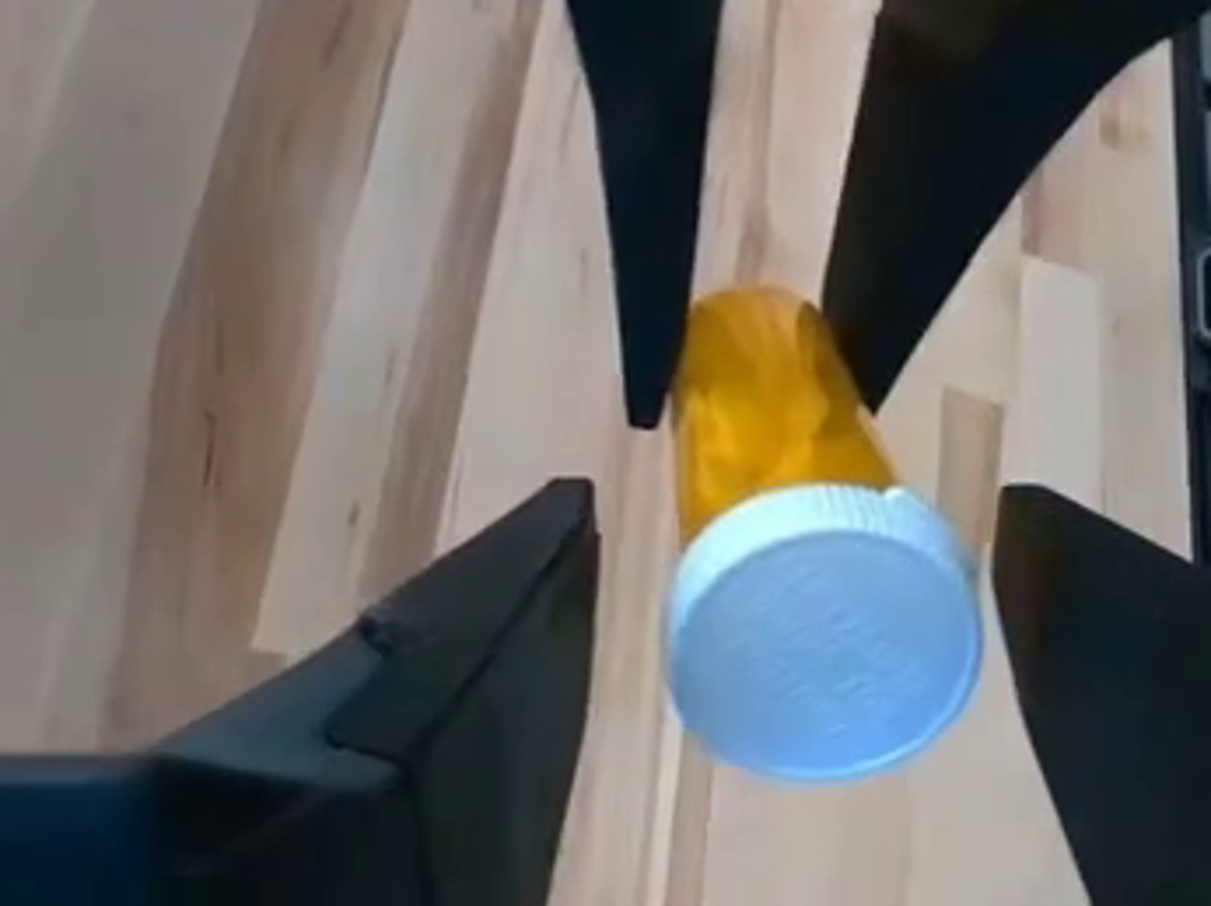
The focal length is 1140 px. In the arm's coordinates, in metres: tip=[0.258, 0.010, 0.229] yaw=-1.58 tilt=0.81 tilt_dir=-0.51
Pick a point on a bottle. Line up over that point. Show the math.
Bottle: at (796, 561)
Where the gripper would land: (819, 540)
Gap right in the image ≈ -0.007 m
Gap up in the image ≈ -0.004 m
Image right, in the arm's axes = (cos(yaw), sin(yaw)) = (cos(-1.58), sin(-1.58)) = (-0.009, -1.000)
Image up, in the arm's axes = (-sin(yaw), cos(yaw)) = (1.000, -0.009)
Move = gap right · image right + gap up · image up = -0.007 · (-0.009, -1.000) + (-0.004) · (1.000, -0.009) = (-0.004, 0.007) m
Target = tip + move = (0.258, 0.010) + (-0.004, 0.007) = (0.254, 0.017) m
Distance to move = √((-0.004)² + 0.007²) = 0.008 m
Lined up before the move (within 0.02 m)? 0.008 < 0.02, so yes
